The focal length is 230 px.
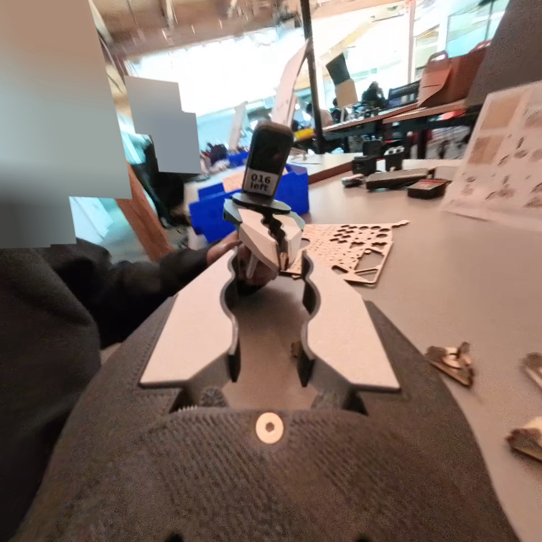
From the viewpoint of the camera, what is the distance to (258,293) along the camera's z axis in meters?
0.33

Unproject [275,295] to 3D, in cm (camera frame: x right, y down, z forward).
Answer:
(0.7, 3.4, 31.1)

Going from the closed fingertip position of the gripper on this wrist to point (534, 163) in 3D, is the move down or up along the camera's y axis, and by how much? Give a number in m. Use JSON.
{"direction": "up", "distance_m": 0.122}

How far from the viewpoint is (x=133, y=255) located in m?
3.07

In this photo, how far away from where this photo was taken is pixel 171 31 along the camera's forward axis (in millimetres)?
4580

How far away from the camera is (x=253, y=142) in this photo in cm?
25.2

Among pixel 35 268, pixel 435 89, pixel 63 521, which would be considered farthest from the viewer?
pixel 435 89

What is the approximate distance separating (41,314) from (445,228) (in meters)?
0.52

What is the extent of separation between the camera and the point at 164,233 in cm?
194.5

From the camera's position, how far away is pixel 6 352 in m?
0.18

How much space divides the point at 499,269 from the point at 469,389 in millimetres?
164

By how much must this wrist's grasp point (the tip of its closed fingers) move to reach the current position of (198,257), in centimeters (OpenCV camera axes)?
(-10.1, -0.4, 16.3)

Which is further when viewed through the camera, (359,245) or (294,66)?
(294,66)

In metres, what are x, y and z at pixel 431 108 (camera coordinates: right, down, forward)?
(1.258, -1.277, 1.785)

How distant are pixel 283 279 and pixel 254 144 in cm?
18.0

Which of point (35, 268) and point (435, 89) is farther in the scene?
point (435, 89)

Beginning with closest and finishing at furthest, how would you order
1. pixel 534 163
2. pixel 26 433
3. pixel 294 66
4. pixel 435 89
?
pixel 26 433 → pixel 534 163 → pixel 294 66 → pixel 435 89

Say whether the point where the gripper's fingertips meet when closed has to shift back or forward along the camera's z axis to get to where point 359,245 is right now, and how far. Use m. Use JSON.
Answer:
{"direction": "forward", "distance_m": 0.213}

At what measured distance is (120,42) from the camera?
4.43m

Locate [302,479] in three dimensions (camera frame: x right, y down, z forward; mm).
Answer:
(6, 39, 43)

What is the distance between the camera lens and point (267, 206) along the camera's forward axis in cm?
25.9

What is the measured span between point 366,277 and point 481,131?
0.30 meters

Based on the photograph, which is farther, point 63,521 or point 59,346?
point 59,346

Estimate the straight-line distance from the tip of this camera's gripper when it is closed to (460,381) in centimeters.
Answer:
16.5

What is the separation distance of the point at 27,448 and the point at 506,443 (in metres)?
0.30

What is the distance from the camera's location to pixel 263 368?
21.9 centimetres

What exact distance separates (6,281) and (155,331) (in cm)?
24.1
